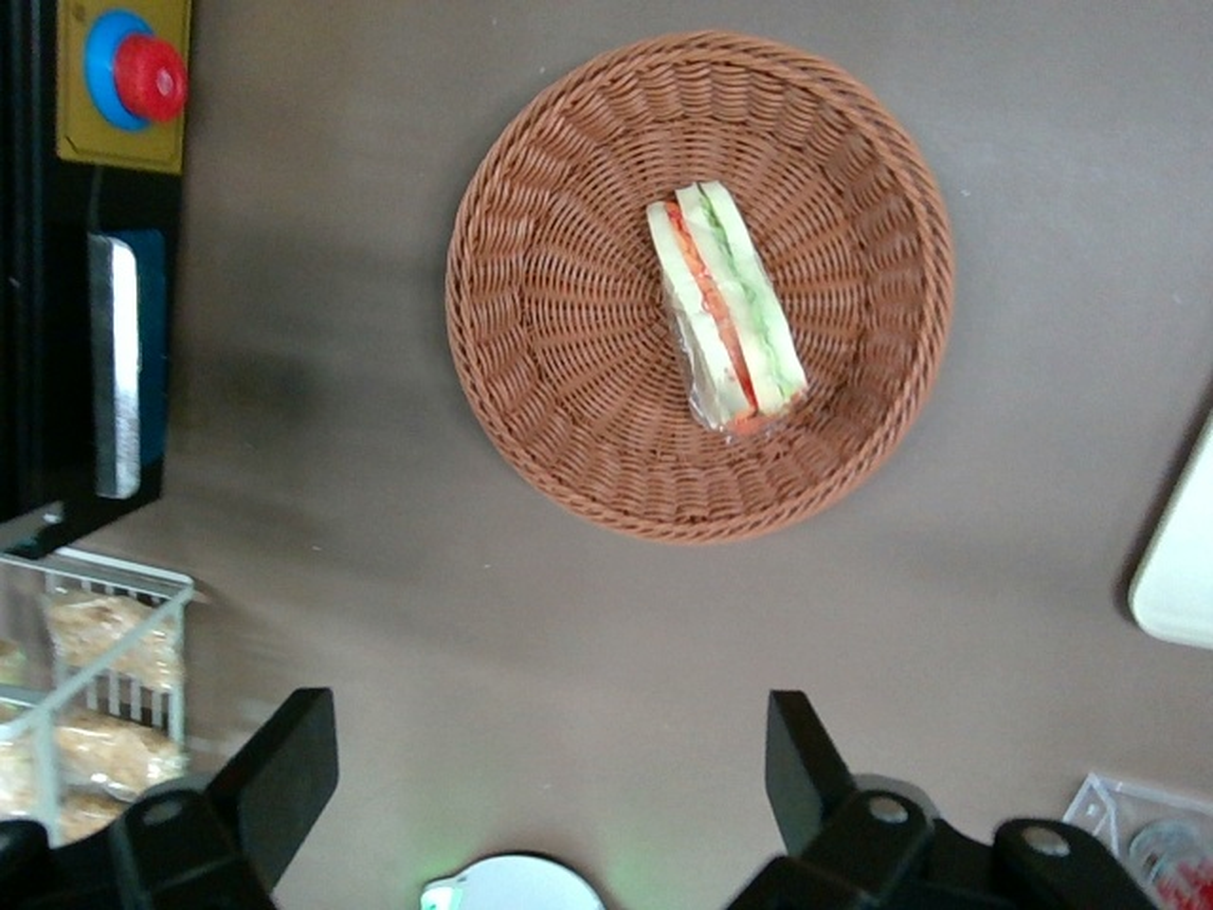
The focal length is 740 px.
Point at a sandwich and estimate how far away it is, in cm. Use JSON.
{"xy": [747, 374], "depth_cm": 38.0}
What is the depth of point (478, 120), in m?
0.456
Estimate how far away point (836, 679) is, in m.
0.567
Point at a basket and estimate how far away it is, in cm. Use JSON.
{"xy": [561, 345], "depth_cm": 48.8}
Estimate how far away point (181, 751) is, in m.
0.630
